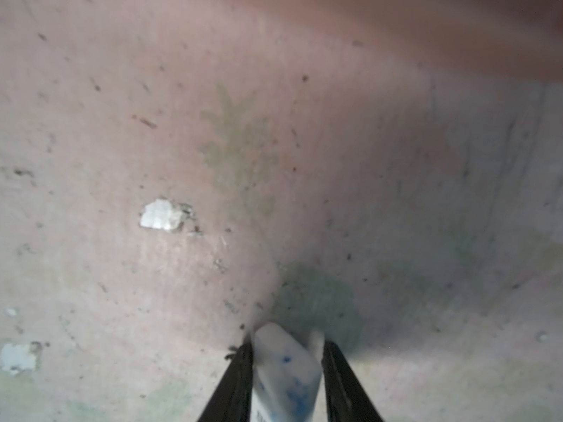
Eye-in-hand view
Side offset from my fingertips to the eraser at (286, 368)?
1mm to the right
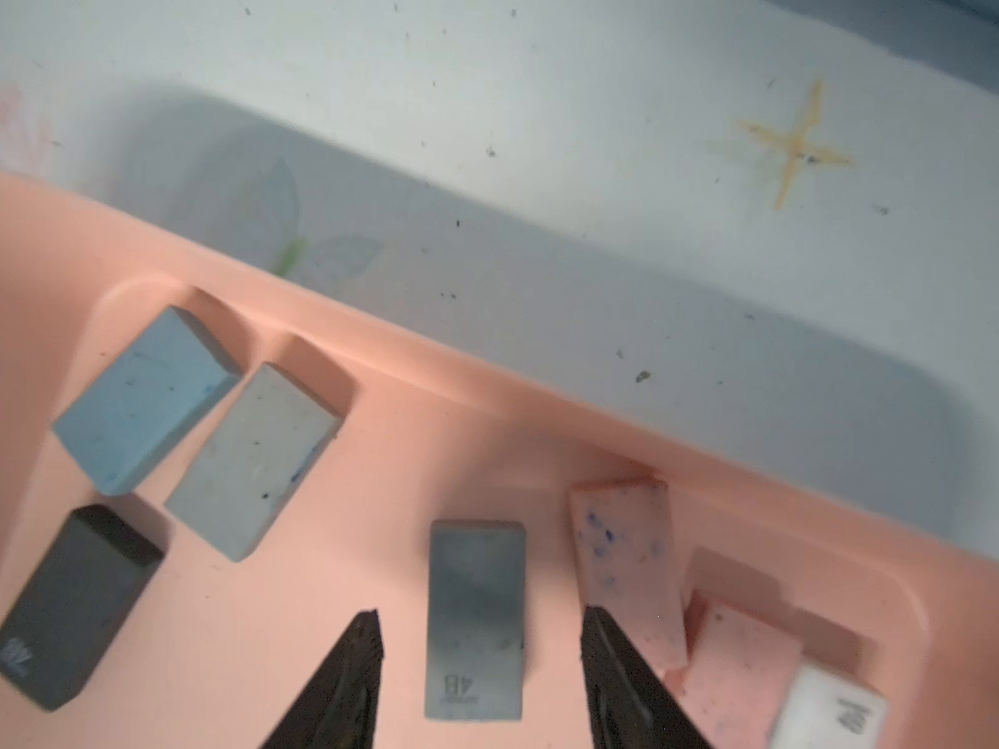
Side offset from my fingertips to the grey eraser at (475, 585)?
1mm to the right
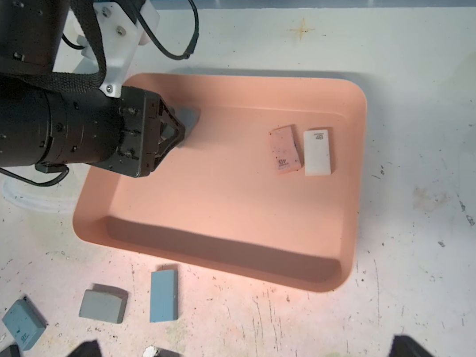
Side offset from my fingertips to the pink eraser at (283, 149)?
48mm to the right
